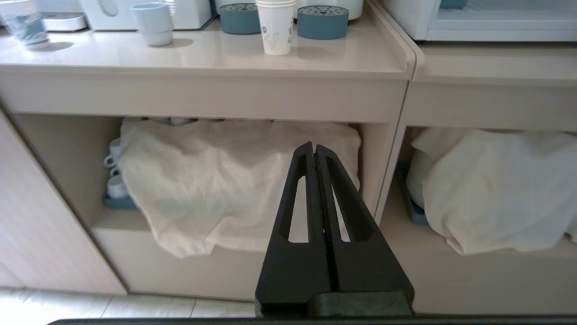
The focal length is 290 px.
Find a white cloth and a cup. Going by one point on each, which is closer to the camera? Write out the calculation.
White cloth: at (205, 167), depth ≈ 81.8 cm
Cup: at (151, 12), depth ≈ 59.0 cm
Compare the depths: 59.0 < 81.8
Answer: cup
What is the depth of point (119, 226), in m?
0.88
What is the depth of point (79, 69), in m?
0.55
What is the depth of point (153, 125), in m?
0.91
